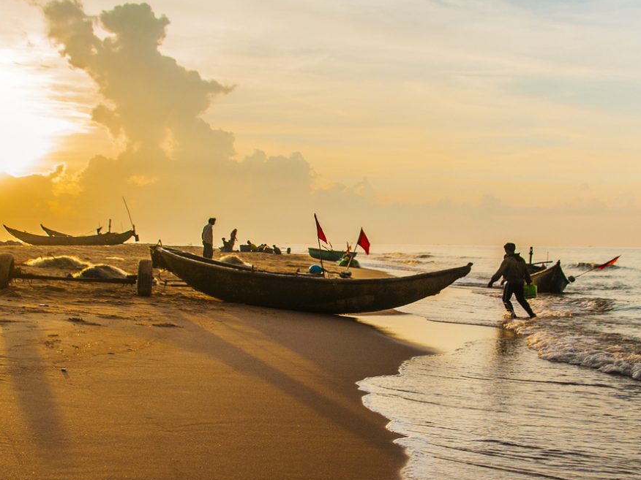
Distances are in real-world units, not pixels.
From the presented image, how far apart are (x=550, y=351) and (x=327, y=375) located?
558 centimetres

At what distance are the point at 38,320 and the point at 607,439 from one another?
28.6 feet

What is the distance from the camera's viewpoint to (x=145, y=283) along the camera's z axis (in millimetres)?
17001

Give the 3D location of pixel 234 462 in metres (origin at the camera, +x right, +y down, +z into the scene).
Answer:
(-0.60, 1.62, 5.06)

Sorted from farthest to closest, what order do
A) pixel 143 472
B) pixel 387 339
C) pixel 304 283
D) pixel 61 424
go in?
pixel 304 283, pixel 387 339, pixel 61 424, pixel 143 472

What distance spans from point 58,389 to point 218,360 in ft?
9.21

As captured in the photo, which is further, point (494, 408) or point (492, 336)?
point (492, 336)

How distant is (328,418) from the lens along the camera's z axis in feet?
22.1

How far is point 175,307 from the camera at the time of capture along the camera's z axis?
51.0 ft

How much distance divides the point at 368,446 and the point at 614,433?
268 centimetres

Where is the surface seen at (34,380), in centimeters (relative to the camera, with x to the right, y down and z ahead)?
(-277, 139, 708)

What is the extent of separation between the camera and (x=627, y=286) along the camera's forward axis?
132 feet

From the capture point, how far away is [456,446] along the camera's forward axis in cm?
606

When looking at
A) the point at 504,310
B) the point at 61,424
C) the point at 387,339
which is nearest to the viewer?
the point at 61,424

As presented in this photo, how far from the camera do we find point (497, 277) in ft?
63.1

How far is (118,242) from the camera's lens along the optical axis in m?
61.9

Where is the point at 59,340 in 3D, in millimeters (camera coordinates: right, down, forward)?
(-3391, 1357, 9538)

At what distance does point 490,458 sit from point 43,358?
17.3 ft

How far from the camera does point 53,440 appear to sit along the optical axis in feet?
17.1

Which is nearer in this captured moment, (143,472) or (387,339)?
(143,472)

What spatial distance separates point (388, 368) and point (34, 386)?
5156 mm

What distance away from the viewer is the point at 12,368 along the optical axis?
24.6ft

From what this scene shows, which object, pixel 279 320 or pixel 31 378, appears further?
pixel 279 320
